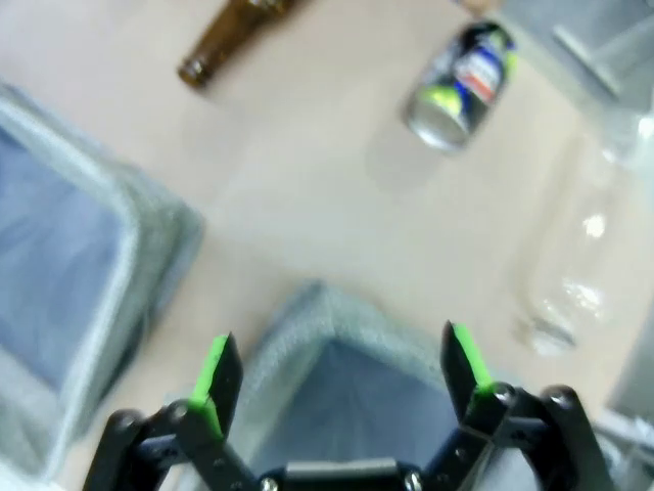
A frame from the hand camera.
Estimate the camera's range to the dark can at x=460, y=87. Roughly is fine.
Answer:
9 inches
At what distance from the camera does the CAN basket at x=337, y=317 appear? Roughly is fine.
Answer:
10 inches
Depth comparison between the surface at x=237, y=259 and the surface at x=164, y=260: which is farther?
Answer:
The surface at x=237, y=259
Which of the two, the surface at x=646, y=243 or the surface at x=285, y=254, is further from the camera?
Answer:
The surface at x=646, y=243
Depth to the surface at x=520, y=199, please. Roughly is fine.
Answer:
12 inches
